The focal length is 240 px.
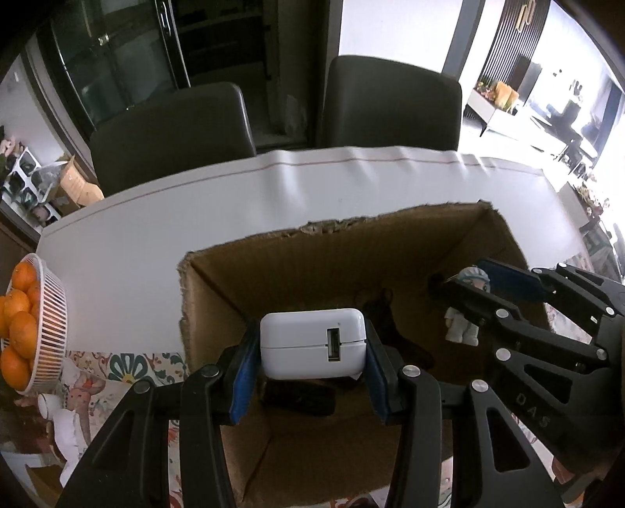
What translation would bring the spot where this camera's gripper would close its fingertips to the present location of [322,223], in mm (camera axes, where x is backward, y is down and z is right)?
(-5, -59, 8)

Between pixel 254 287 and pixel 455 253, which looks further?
pixel 455 253

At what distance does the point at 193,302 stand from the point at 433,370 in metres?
0.239

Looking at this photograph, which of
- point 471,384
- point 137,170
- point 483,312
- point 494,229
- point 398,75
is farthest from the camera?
point 398,75

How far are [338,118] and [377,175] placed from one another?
0.243m

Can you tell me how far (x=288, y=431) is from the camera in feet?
0.646

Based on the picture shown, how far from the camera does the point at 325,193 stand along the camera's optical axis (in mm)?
337

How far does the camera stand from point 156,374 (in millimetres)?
227

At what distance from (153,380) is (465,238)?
14.85 inches

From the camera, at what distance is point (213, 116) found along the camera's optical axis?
1.082ft

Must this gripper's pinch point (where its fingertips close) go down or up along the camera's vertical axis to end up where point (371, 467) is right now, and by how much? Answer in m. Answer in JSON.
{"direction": "down", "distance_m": 0.090}

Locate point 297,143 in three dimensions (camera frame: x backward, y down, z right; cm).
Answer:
(-136.7, -76.2, -7.4)

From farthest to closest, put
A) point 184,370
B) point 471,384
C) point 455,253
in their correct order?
1. point 184,370
2. point 455,253
3. point 471,384

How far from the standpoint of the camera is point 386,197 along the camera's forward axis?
1.113 feet

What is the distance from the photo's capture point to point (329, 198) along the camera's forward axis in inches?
13.17

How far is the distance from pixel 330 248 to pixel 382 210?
8.33 inches

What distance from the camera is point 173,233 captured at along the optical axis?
307 millimetres

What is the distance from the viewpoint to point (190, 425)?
0.050 meters

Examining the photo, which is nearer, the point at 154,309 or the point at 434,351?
the point at 434,351

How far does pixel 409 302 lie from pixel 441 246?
0.275 ft

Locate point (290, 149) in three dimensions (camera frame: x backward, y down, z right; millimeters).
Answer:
(-1343, -706, -120)

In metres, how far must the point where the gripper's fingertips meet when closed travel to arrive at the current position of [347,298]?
0.135

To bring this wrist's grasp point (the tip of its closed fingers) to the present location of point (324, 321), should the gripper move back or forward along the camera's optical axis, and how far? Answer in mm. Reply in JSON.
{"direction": "back", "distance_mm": 41}

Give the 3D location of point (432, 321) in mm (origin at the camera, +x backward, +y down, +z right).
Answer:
(-240, 62, 137)

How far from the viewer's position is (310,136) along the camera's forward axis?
138.3cm

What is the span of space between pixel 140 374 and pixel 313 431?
0.722 feet

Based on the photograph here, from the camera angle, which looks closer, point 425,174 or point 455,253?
point 455,253
